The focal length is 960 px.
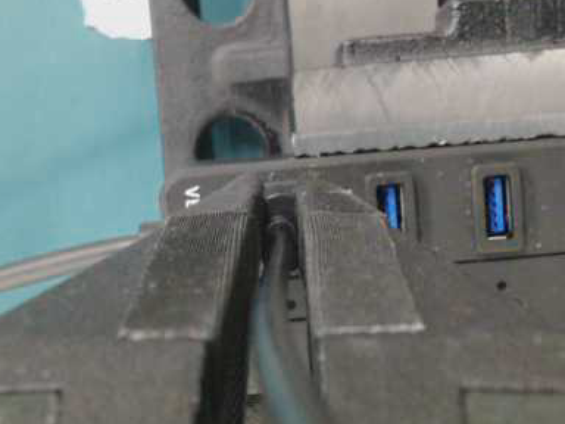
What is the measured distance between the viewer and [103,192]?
23.7 centimetres

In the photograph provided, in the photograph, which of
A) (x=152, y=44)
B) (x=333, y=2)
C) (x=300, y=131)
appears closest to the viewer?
(x=300, y=131)

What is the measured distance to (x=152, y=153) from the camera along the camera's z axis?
0.236m

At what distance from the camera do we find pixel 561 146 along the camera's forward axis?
0.185 meters

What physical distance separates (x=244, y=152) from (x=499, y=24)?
73 millimetres

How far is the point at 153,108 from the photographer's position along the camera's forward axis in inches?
9.24

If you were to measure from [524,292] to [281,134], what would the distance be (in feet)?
0.221

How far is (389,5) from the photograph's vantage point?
8.11 inches

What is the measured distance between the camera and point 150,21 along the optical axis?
0.760 ft

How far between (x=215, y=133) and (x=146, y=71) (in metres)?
0.023

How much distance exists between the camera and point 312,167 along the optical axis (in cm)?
18.4

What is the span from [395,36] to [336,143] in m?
0.025

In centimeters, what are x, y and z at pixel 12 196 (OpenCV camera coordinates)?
(-6.6, -0.4, 23.7)

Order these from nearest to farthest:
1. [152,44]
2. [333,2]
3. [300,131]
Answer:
[300,131] < [333,2] < [152,44]

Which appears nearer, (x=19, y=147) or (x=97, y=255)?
(x=97, y=255)

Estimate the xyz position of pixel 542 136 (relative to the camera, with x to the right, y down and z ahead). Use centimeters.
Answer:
(5.1, -1.5, 18.8)

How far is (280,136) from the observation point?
0.222 metres

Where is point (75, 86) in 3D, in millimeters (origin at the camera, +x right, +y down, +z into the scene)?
(-50, -31, 234)

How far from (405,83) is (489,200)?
0.093 ft

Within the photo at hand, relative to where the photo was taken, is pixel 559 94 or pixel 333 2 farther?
pixel 333 2

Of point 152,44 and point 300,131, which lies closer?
point 300,131

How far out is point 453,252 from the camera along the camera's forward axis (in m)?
0.185
